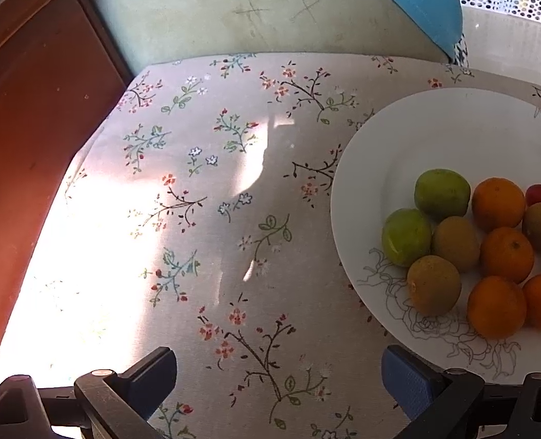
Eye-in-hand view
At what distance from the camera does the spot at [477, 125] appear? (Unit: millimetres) 237 millimetres
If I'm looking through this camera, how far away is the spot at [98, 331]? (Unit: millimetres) 226 millimetres
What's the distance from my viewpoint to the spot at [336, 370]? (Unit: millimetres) 185 millimetres
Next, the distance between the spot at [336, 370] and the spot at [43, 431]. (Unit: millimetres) 153 millimetres
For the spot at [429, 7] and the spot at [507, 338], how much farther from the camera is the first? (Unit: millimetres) 83 millimetres
